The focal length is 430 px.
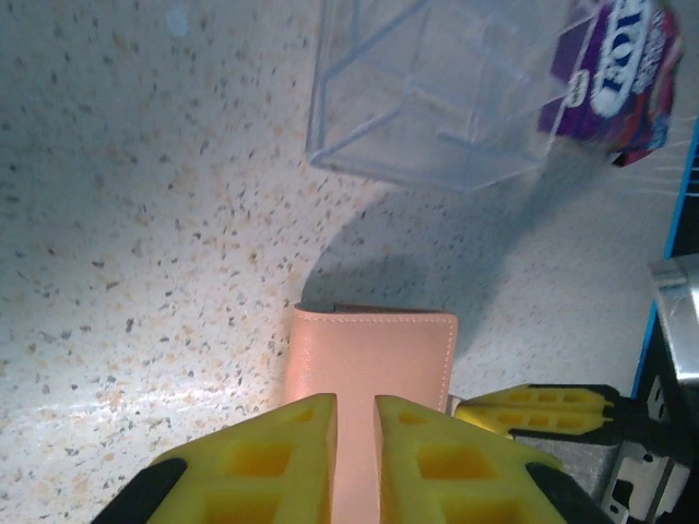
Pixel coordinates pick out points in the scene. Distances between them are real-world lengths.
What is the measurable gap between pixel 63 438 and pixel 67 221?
0.066 meters

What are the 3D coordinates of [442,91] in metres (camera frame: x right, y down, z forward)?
(0.047, -0.085, 0.212)

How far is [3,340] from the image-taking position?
114 millimetres

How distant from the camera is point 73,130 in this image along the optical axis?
11.6 centimetres

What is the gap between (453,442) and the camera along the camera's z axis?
7.0cm

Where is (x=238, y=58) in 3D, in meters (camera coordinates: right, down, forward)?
(-0.037, -0.068, 0.142)

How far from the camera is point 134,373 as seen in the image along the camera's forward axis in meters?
0.138

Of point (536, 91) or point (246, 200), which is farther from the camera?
point (536, 91)

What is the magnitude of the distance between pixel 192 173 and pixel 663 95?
35.3 centimetres

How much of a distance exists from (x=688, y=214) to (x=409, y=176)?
0.604 metres

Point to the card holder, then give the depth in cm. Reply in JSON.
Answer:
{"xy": [371, 354], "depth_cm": 17.2}

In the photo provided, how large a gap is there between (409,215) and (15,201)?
156mm

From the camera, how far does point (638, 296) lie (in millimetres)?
516

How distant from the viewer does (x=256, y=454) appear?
7.2cm

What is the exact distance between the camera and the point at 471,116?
23.1 cm

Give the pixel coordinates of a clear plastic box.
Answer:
(437,98)

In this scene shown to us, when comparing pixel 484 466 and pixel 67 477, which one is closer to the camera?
pixel 484 466

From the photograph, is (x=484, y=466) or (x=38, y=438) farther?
(x=38, y=438)

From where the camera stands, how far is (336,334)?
162 millimetres
